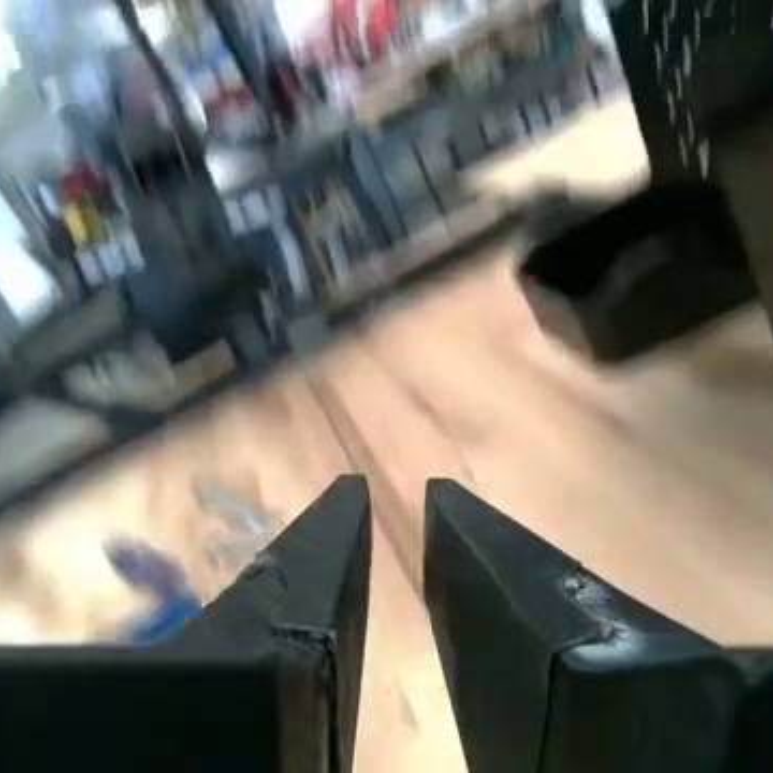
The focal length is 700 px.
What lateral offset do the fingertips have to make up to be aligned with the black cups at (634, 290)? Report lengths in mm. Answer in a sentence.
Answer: Compared with the fingertips, the black cups at (634, 290) sits off to the side by 132 millimetres to the right.
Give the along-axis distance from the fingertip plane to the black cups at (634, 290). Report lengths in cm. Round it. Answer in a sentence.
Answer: The along-axis distance from the fingertips to the black cups at (634, 290) works out to 23 centimetres.
